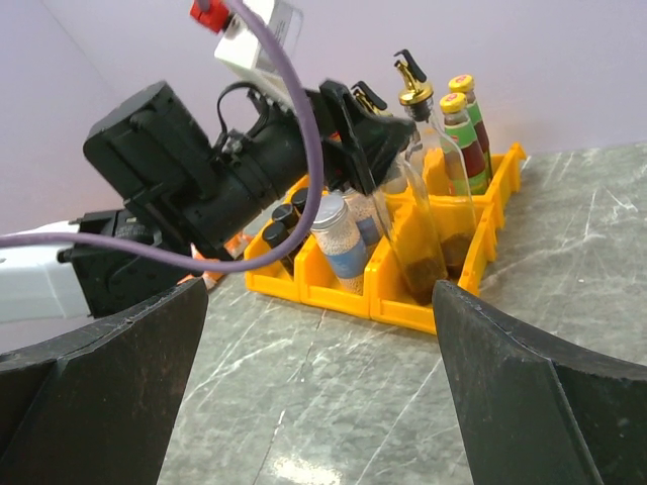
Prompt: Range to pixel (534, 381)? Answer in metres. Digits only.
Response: 0.074

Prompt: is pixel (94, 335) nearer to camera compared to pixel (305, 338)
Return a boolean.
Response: True

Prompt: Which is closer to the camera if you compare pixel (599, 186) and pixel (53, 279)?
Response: pixel (53, 279)

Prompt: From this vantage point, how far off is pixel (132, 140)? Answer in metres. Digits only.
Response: 0.241

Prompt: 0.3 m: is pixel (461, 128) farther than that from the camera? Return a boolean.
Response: True

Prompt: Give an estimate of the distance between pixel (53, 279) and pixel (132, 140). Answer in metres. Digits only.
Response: 0.113

